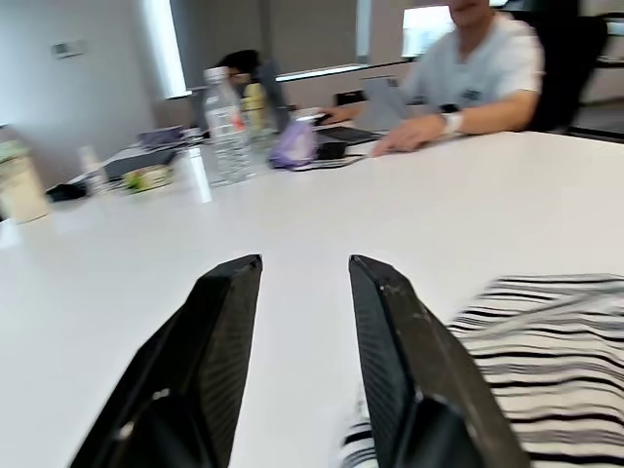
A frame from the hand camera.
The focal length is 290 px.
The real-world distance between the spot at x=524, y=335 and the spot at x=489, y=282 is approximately 2.5in.
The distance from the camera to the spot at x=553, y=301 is 9.0in.
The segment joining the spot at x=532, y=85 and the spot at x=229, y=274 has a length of 38.8in.
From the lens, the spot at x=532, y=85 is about 29.5in away.
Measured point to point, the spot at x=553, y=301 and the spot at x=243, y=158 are 23.2in apart.
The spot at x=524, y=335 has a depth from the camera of 8.1in.
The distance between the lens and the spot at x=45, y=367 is 9.7in.
